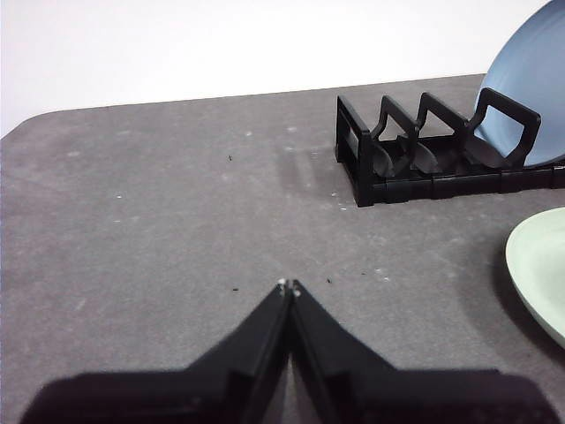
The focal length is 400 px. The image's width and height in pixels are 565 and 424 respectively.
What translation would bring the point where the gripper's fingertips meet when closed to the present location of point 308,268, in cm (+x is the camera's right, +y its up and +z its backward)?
(1.6, -1.9, -19.3)

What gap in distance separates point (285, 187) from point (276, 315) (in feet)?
1.119

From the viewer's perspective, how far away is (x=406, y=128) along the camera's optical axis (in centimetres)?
38.8

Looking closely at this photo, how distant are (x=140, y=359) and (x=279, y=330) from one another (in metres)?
0.193

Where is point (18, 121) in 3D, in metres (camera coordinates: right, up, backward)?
(-0.471, 0.159, -0.701)

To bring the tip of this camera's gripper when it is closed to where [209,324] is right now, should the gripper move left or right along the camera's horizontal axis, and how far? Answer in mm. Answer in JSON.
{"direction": "left", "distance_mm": 55}

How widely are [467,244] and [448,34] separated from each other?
1.830ft

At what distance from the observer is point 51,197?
0.440 m

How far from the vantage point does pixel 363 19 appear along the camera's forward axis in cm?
71.0

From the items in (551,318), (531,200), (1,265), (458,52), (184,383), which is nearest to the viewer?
(184,383)

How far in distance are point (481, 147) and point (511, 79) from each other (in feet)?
0.331

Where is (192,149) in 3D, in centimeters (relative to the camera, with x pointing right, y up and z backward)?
(-13.0, 8.4, -53.7)

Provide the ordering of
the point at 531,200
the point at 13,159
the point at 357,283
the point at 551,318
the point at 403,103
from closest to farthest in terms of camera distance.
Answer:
the point at 551,318, the point at 357,283, the point at 531,200, the point at 13,159, the point at 403,103

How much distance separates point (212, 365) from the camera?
80 mm

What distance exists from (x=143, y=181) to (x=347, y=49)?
1.522 ft

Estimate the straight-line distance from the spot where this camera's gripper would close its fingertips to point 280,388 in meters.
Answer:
0.031

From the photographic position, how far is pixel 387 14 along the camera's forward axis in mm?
713

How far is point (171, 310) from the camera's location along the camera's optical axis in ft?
0.960

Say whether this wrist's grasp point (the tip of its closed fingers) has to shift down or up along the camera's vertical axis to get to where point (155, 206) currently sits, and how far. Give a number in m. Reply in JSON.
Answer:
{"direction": "up", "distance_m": 0.034}

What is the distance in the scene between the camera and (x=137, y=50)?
2.220 feet

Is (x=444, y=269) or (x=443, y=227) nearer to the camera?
(x=444, y=269)

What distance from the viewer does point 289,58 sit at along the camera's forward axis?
0.723 meters

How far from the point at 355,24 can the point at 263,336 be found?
0.728 m

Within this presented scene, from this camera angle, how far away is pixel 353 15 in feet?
2.307

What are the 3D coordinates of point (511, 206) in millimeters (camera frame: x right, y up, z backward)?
(216, 6, -391)

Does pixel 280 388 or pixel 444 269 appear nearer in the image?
pixel 280 388
